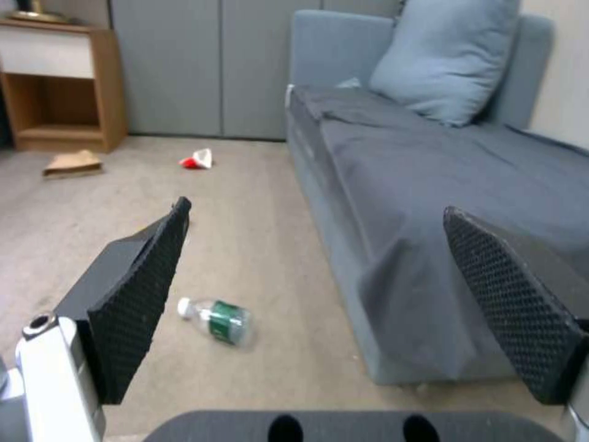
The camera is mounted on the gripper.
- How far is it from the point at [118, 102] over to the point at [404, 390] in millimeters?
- 1674 millimeters
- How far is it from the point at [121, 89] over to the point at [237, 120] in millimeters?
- 629 millimeters
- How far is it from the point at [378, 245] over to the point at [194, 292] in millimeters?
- 473 millimeters
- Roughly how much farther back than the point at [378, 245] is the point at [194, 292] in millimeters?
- 265 millimeters
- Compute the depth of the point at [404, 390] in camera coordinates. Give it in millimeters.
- 543 millimeters
